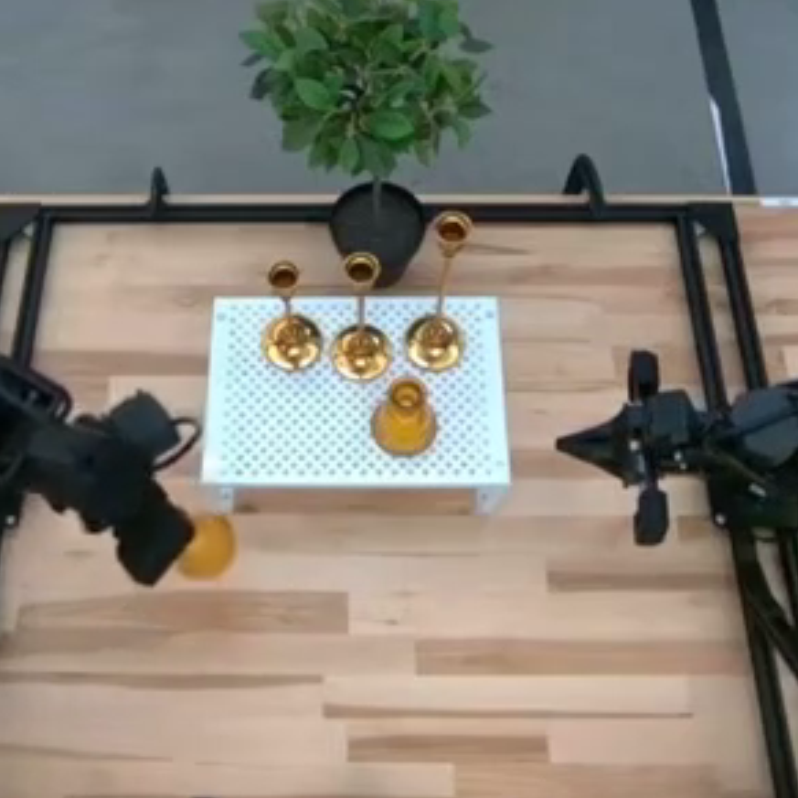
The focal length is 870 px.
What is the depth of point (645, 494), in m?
0.809
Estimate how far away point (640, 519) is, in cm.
79.8
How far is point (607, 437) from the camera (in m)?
0.873
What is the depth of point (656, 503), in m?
0.803
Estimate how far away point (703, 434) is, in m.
0.828
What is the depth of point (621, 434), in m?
0.868
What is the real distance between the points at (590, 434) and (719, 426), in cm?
11.9
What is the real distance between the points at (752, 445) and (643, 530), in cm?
12.6
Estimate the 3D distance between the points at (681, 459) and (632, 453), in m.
0.070
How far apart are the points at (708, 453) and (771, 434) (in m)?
0.081
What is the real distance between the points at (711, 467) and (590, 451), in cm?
11.1
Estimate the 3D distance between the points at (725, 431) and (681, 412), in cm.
7.5
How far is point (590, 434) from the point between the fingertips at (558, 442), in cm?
3.4
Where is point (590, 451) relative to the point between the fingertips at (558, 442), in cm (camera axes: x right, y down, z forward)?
2.7, 0.5, -2.3
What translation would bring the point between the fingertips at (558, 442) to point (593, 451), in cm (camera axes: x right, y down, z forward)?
2.9, 0.5, -2.5
